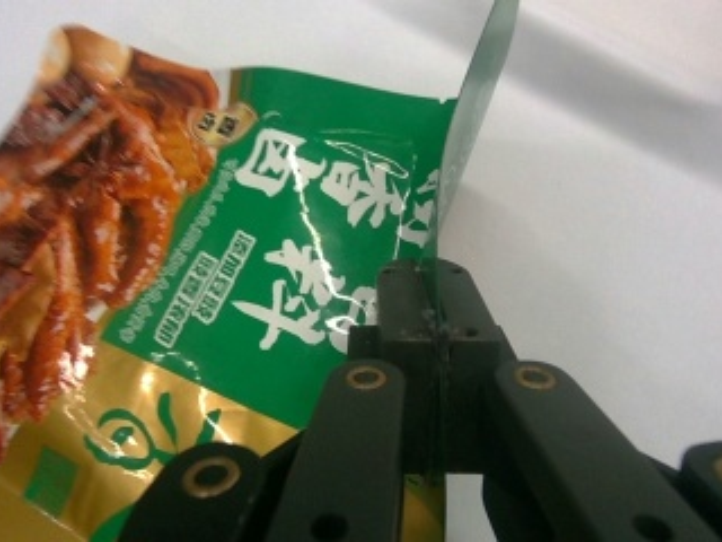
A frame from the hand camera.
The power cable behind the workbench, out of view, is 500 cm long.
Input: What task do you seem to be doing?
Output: Gripping a food packet's edge
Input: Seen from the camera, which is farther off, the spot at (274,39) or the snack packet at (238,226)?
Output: the spot at (274,39)
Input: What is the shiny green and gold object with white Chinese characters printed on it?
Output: A food packet
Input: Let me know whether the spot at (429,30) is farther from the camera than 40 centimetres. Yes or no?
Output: no
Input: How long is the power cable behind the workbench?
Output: The power cable is 500 cm long.
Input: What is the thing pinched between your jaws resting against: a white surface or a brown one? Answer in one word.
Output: White
